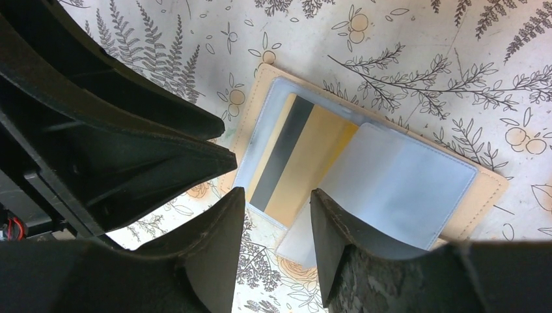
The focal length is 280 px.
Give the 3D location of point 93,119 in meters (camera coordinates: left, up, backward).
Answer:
(0.073, 0.016, -0.110)

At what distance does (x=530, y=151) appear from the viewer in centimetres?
14.6

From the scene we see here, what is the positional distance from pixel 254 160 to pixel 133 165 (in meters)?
0.088

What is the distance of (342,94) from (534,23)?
0.319 ft

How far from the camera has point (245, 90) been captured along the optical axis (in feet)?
0.661

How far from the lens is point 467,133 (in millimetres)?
155

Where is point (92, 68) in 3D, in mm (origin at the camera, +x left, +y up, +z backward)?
(95, 46, -142)

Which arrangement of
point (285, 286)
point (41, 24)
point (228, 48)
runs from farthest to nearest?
point (285, 286), point (228, 48), point (41, 24)

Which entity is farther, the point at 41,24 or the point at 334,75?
the point at 334,75

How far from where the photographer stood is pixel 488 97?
14.8 centimetres

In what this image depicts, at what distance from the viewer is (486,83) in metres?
0.147

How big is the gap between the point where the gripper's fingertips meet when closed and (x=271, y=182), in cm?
5.7

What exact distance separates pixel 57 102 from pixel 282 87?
0.125 metres

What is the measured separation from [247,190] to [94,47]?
0.425 ft

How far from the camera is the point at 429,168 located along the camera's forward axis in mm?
165

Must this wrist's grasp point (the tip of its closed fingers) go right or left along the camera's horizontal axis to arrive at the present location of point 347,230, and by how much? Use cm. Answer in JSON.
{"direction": "right", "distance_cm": 2.2}

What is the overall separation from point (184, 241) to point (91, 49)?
121 mm

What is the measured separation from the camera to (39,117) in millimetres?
105

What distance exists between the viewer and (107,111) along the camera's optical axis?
11.8 cm

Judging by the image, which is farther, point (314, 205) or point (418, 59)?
point (418, 59)

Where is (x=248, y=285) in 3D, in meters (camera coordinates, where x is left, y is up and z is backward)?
(0.026, -0.106, -0.237)

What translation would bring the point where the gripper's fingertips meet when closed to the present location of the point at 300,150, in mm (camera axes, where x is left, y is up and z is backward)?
(-16, 25, -44)

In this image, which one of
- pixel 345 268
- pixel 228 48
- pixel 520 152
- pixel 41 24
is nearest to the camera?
pixel 345 268

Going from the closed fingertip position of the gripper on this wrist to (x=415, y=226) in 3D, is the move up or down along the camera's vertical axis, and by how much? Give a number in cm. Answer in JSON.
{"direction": "down", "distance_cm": 2.2}

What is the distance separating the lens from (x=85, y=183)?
0.422 ft

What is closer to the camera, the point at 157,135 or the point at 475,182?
the point at 157,135

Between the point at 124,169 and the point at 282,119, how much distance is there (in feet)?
0.334
